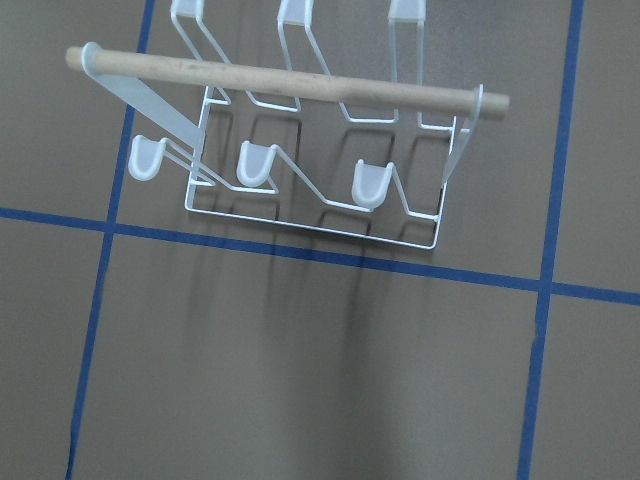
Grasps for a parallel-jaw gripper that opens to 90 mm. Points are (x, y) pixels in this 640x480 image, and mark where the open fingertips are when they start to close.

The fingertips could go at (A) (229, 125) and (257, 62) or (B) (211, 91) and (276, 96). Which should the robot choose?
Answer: A

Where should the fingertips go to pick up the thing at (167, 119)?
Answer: [[223, 127], [245, 57]]

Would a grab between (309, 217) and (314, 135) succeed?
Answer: No

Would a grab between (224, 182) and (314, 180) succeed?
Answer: Yes

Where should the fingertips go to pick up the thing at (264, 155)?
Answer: [[247, 207], [300, 145]]

